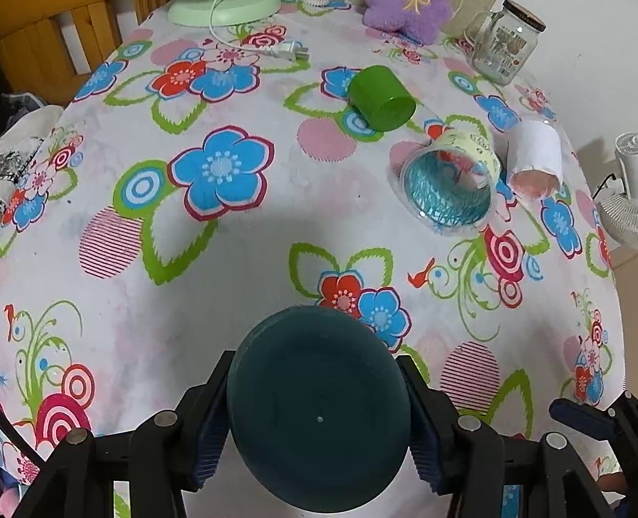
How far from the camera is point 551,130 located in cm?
25.0

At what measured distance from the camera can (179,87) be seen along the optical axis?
270mm

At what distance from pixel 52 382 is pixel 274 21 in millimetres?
481

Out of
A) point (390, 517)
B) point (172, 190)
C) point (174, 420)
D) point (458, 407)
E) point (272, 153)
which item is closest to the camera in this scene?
point (174, 420)

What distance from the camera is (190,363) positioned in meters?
0.18

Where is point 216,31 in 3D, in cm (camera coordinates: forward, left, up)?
(32.3, 13.2, 30.2)

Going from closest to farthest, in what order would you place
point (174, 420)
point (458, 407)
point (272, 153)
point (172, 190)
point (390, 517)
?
1. point (174, 420)
2. point (390, 517)
3. point (458, 407)
4. point (172, 190)
5. point (272, 153)

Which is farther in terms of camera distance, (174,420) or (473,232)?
(473,232)

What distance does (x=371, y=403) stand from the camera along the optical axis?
0.256 ft

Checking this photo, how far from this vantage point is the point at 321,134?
26.7cm

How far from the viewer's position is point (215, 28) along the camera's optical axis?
0.33m

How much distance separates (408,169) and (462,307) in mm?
114

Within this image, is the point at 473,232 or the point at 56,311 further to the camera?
the point at 473,232

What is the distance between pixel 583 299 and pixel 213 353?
0.36 meters

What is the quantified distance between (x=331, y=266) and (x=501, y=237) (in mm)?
168

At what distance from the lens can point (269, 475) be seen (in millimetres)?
70

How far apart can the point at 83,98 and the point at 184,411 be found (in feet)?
1.21

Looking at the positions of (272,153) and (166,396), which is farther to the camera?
(272,153)

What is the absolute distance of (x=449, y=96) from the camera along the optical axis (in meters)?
0.34

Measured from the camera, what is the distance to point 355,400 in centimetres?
7.8

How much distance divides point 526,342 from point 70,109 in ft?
1.69

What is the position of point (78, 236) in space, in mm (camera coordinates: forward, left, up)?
(195, 186, 20)

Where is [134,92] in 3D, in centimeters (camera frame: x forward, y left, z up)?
(26.1, 19.3, 18.0)
